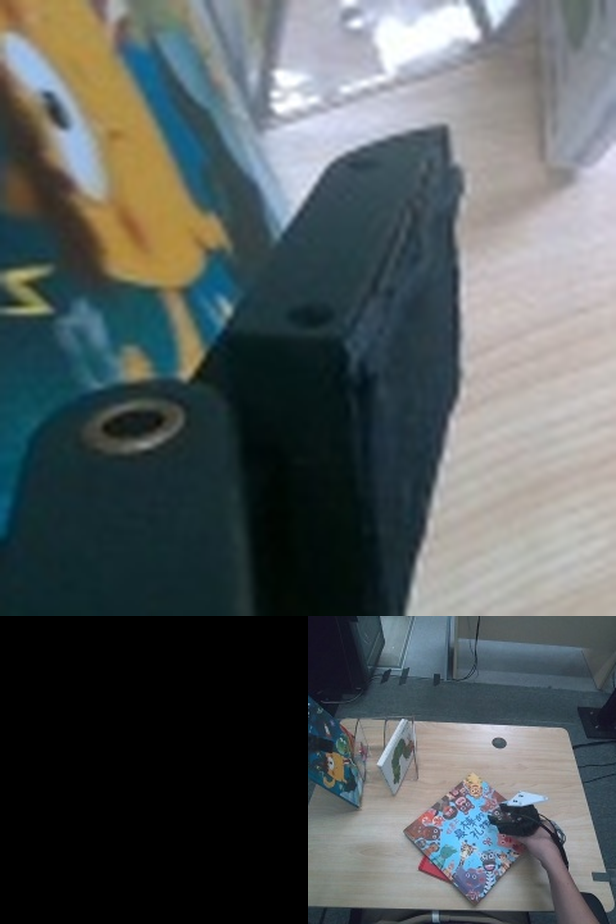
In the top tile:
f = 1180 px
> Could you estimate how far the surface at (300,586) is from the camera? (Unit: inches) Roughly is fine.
It's roughly 3 inches from the lens.
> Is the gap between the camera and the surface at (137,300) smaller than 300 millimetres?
yes
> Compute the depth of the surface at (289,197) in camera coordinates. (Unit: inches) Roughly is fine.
The camera is 14 inches from the surface at (289,197).
